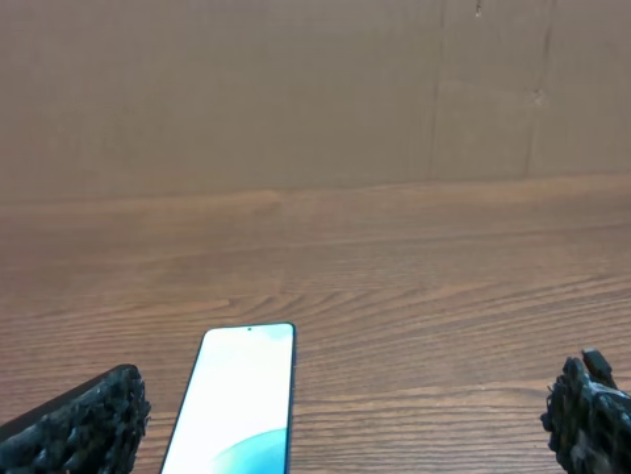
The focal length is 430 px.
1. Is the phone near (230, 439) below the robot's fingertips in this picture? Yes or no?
yes
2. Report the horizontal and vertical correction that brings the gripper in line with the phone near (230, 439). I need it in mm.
left 79 mm; down 161 mm
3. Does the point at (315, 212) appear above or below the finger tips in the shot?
above
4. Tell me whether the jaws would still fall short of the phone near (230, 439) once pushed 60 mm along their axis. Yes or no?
yes
